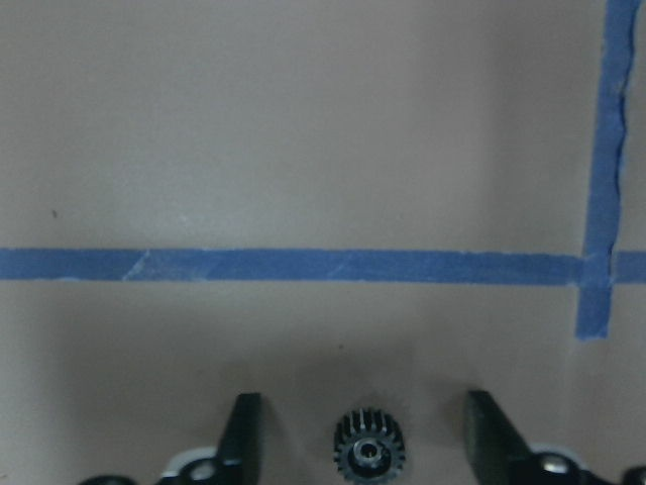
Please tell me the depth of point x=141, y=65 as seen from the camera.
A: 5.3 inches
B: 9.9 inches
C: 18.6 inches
A
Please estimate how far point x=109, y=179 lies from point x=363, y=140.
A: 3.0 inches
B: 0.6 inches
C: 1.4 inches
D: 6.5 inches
A
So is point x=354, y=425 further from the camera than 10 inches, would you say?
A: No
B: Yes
A
